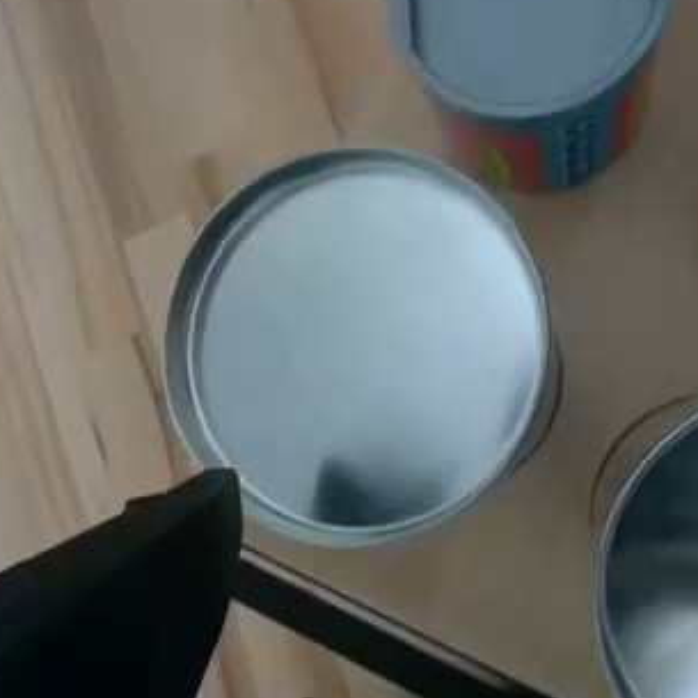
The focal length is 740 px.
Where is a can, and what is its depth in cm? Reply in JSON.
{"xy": [362, 374], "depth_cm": 13.3}
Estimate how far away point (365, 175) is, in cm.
13.6
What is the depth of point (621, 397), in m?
0.22
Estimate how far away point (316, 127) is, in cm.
39.6
